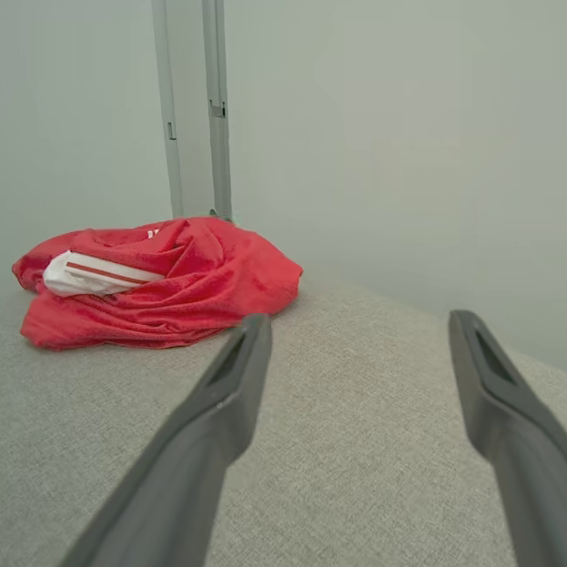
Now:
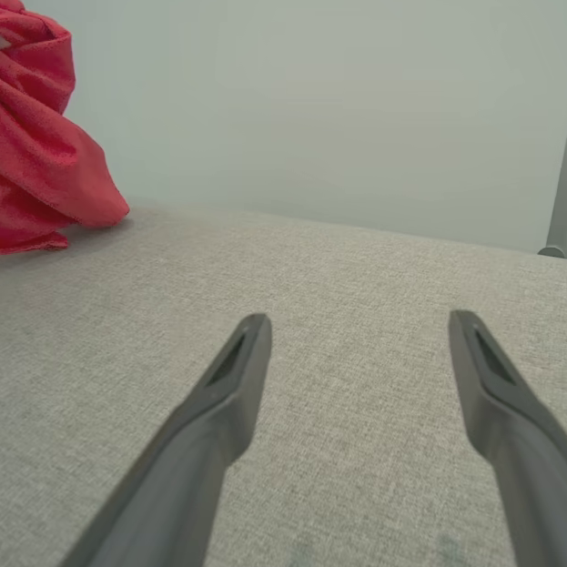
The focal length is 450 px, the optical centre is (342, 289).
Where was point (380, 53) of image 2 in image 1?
[545, 181]
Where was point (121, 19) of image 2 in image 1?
[309, 99]
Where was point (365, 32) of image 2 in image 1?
[535, 160]
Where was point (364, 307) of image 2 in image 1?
hidden
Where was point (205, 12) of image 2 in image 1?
[387, 111]
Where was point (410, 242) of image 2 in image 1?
out of view
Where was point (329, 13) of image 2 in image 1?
[504, 137]
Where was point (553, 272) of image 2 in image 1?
out of view
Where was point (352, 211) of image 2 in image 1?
[478, 310]
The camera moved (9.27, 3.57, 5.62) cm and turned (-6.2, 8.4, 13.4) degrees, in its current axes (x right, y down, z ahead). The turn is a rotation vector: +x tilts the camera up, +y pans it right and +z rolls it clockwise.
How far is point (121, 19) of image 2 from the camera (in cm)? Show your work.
In image 1: (309, 99)
Lens distortion: too large to triangulate
Depth by eye ≈ 73.3 cm
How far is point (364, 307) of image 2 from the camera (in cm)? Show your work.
In image 1: hidden, so can't triangulate
Depth by eye ≈ 26.5 cm
